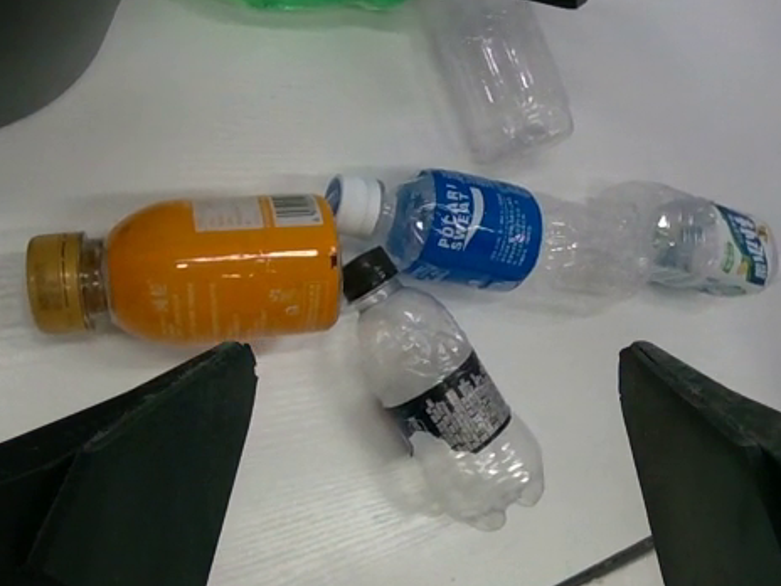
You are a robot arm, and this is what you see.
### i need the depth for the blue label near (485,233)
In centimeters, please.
34 cm.

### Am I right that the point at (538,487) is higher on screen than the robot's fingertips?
No.

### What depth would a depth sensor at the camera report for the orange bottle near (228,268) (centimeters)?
26 cm.

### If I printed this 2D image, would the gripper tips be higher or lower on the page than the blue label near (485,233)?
Lower.

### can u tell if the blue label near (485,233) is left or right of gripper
Right.

